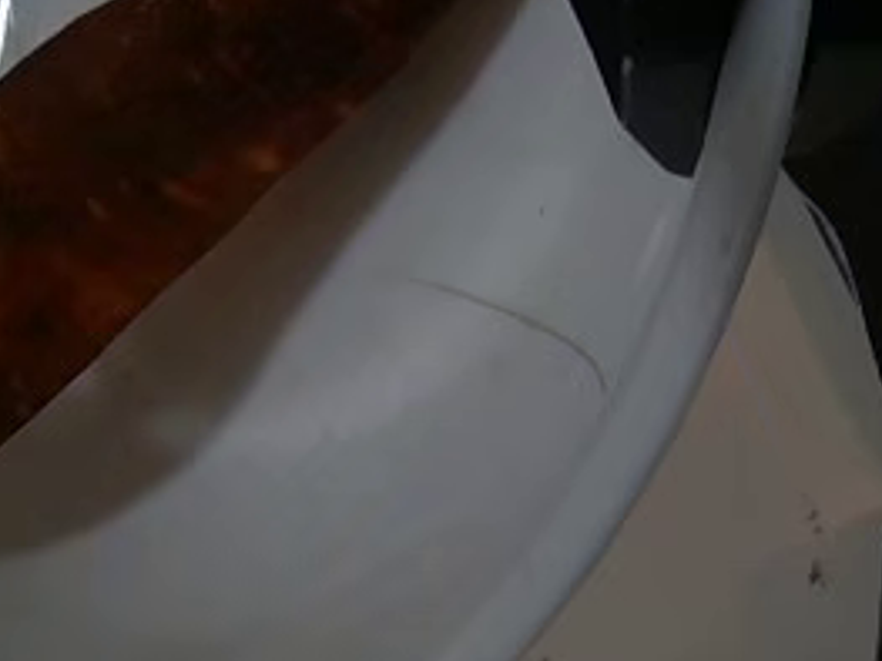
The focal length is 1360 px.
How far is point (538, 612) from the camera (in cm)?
8.4
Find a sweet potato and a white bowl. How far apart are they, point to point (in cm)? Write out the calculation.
Sweet potato: pixel (55, 196), depth ≈ 13.2 cm
White bowl: pixel (155, 484), depth ≈ 14.0 cm
Gap in the image plane ≈ 3.0 cm
Depth gap = 14.0 - 13.2 = 0.8 cm
Distance = √(gap in the image plane² + depth gap²) = √(3.0² + 0.8²) = 3.1 cm
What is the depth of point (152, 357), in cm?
14.7
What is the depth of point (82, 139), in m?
0.131
